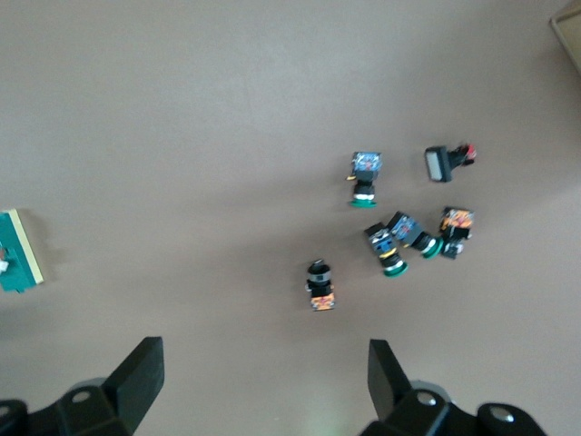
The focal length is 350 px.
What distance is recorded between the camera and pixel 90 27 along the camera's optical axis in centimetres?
46.6

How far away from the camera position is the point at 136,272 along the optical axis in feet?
1.819

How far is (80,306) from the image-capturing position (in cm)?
57.0

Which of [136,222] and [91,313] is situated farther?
[91,313]

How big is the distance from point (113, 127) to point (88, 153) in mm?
55

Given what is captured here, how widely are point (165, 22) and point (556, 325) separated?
0.761 meters

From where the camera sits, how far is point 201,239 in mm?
541

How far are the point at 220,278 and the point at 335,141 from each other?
0.276 m

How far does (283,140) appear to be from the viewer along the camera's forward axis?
1.653ft

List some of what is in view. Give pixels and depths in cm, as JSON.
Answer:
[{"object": "green load switch", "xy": [16, 253], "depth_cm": 51.5}, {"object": "green-capped buttons", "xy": [399, 238], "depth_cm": 51.3}]

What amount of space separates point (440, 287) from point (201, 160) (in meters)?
0.422

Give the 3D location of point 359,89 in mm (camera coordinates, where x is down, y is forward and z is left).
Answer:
(-180, 487, -92)

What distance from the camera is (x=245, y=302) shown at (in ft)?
1.863

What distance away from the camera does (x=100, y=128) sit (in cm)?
49.9

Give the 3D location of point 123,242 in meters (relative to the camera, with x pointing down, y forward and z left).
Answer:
(0.037, 0.542, 0.263)

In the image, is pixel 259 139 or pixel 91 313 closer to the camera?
pixel 259 139

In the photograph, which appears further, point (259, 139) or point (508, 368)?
point (508, 368)

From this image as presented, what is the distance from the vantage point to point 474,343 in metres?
0.589
